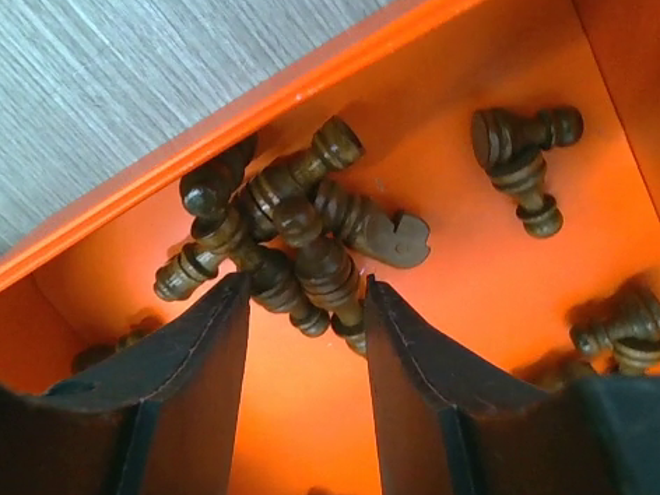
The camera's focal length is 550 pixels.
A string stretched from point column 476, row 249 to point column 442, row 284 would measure 1.6 centimeters.
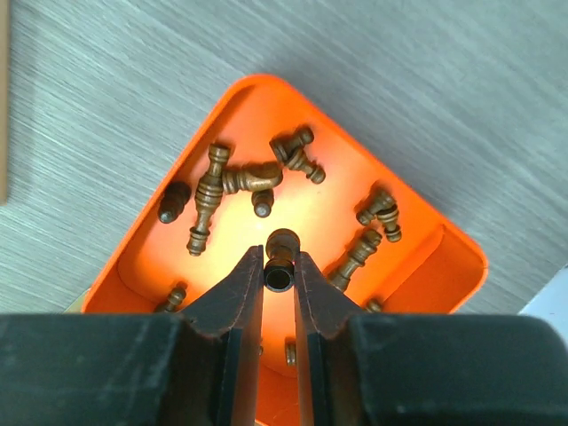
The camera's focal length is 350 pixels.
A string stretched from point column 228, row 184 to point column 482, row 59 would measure 18.0 centimeters.
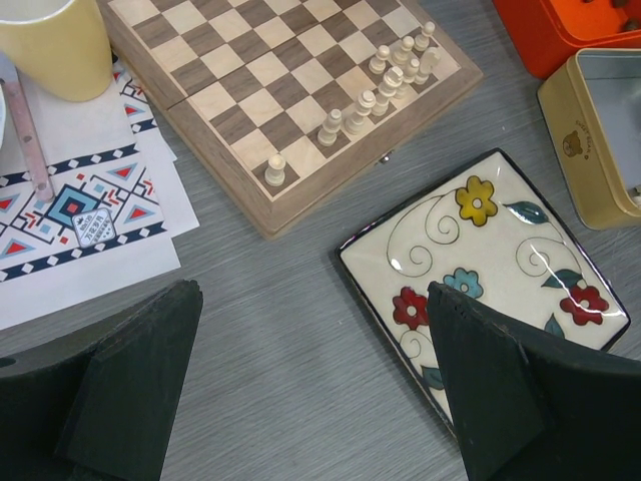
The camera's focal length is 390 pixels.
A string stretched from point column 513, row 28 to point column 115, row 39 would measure 43.0 centimeters.
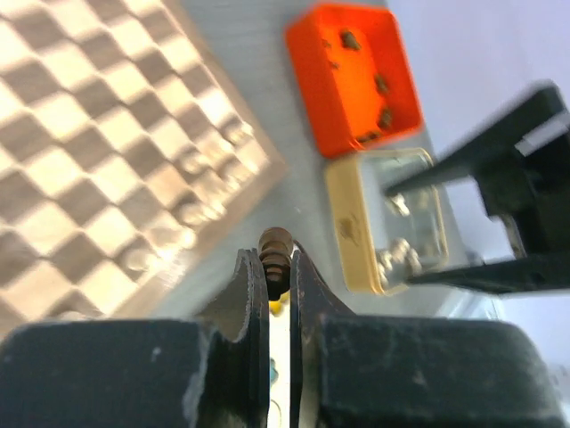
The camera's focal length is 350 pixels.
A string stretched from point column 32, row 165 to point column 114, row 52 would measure 11.7 centimeters.
